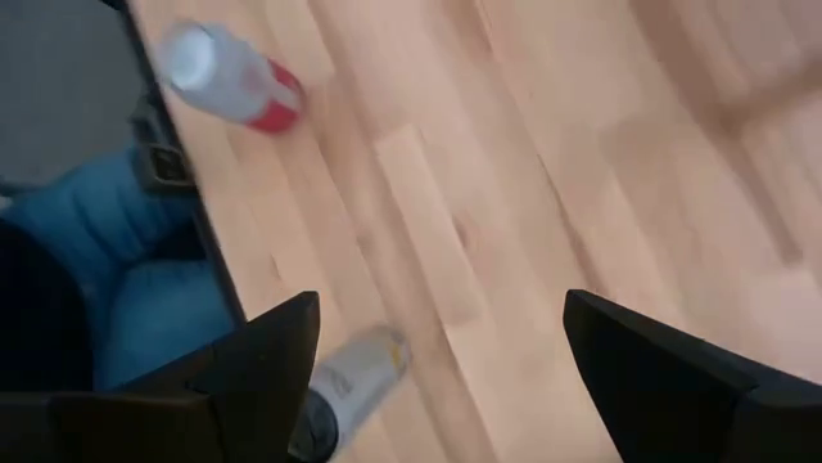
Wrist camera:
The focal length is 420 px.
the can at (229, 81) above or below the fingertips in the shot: above
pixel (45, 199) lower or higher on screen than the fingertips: higher
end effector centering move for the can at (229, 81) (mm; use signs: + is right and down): (-149, -54)
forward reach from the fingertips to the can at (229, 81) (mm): 244
